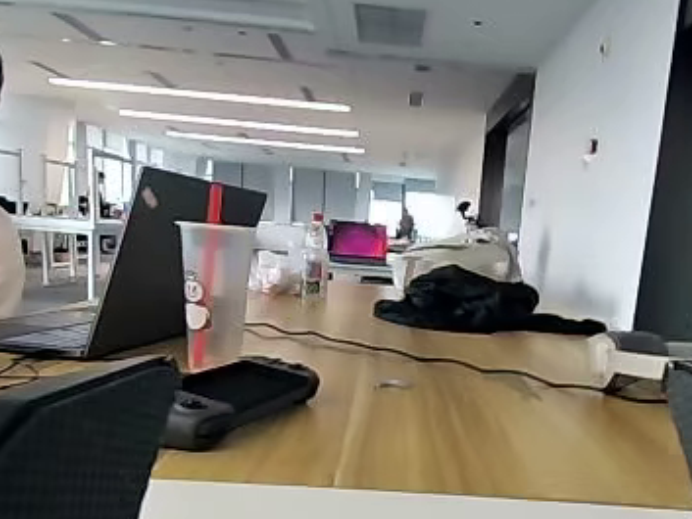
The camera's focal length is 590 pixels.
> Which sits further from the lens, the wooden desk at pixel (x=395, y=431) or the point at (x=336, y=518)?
the wooden desk at pixel (x=395, y=431)
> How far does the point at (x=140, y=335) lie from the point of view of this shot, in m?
around 0.75m
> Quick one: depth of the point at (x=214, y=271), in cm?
around 67cm
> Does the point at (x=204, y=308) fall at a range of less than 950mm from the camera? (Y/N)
Y
